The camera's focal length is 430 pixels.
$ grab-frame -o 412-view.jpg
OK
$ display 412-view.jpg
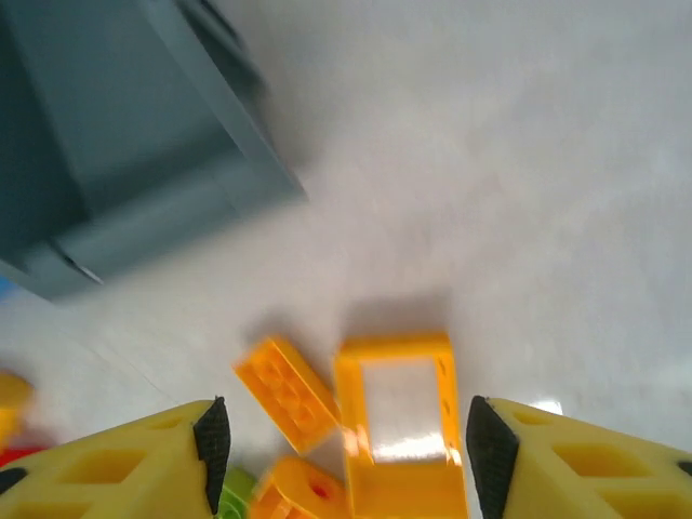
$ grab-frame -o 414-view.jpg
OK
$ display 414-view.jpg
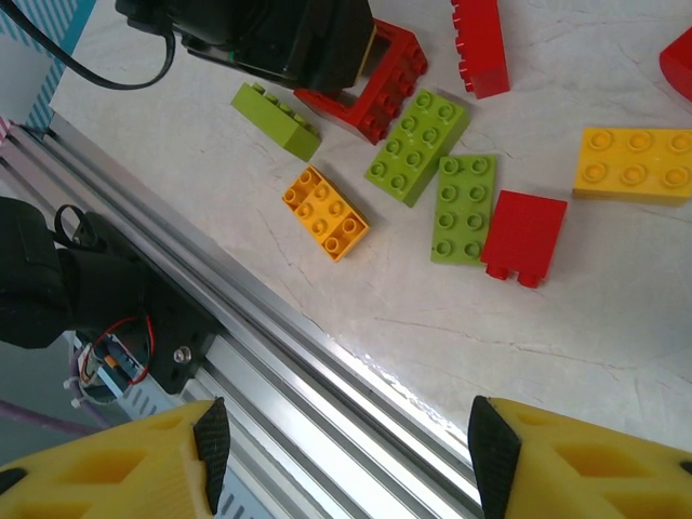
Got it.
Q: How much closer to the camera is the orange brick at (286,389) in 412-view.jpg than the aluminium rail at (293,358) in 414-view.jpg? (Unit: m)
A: 0.049 metres
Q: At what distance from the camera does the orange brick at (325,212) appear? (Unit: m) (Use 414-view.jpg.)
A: About 0.272 metres
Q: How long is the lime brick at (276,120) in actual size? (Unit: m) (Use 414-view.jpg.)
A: About 0.068 metres
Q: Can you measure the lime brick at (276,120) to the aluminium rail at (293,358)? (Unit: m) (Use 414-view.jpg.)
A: About 0.162 metres
